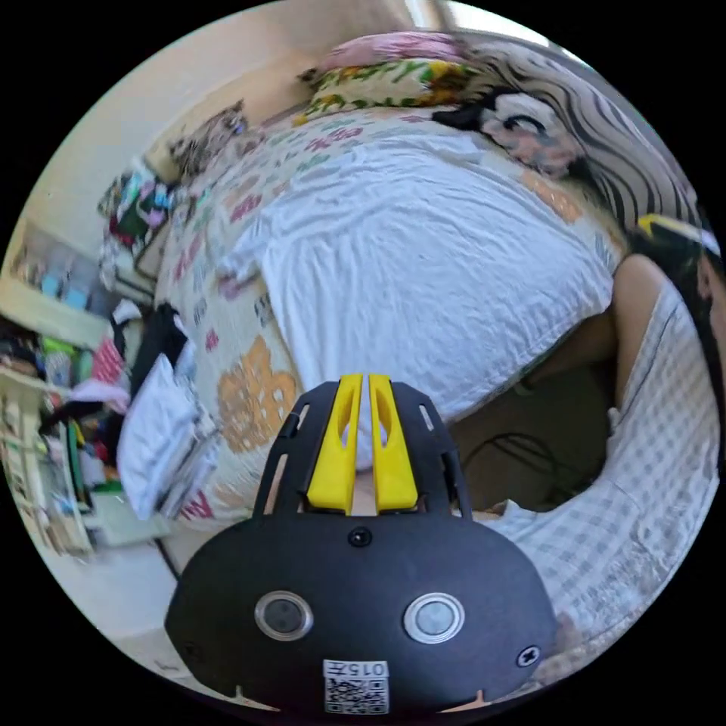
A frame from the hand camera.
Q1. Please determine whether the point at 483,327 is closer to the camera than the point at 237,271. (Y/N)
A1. Y

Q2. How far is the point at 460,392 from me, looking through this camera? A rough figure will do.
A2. 28 centimetres

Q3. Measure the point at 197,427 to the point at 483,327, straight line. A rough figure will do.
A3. 51 centimetres

